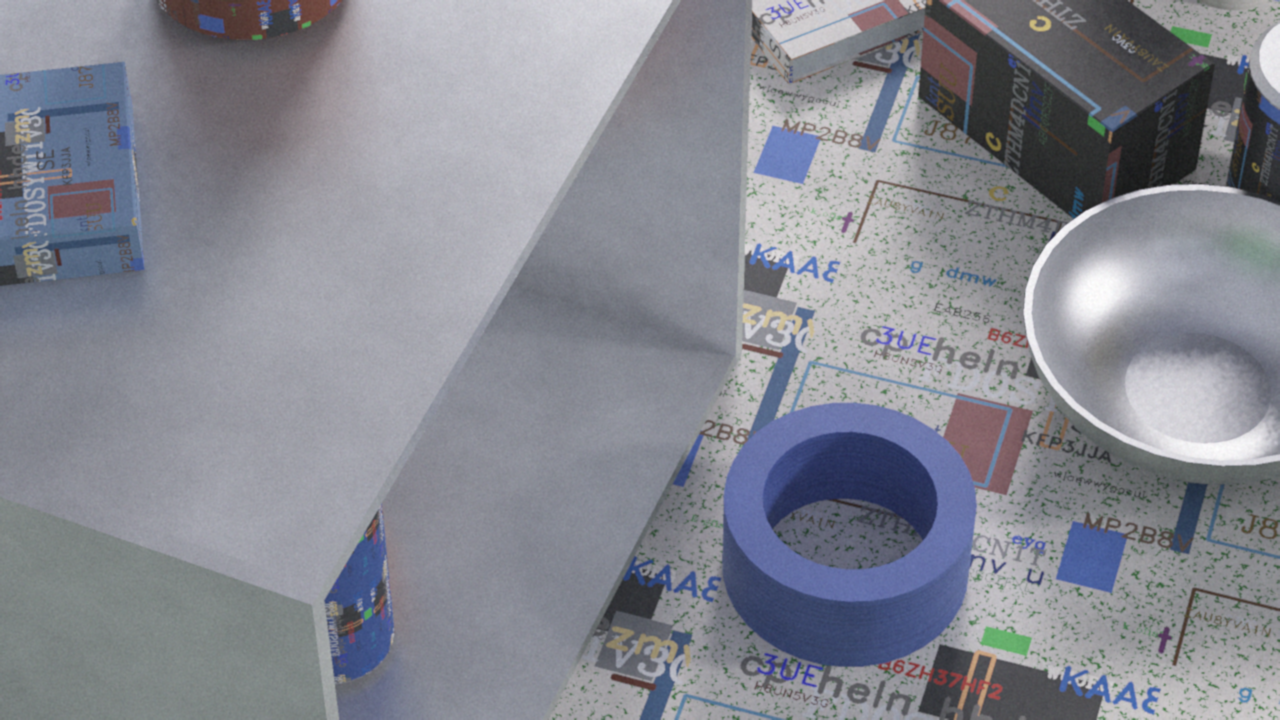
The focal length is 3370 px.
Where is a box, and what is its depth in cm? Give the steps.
Location: (1068, 93)
Endpoints: (935, 110), (1206, 110)
Size in pixels = 1206 - 935 = 271 px
Physical size ≈ 13.8 cm
Depth = focal length × physical size / size in pixels = 3370 × 13.8 / 271 = 171.6 cm
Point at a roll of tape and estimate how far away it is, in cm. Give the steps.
Location: (853, 469)
Endpoints: (830, 665), (861, 403)
Size in pixels = √((861 - 830)² + (665 - 403)²) = 264 px
Physical size ≈ 11.9 cm
Depth = focal length × physical size / size in pixels = 3370 × 11.9 / 264 = 151.9 cm
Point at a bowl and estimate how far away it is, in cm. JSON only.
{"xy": [1167, 330], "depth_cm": 158.2}
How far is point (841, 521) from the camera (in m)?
1.51
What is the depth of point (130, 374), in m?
1.17
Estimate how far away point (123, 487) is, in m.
1.14
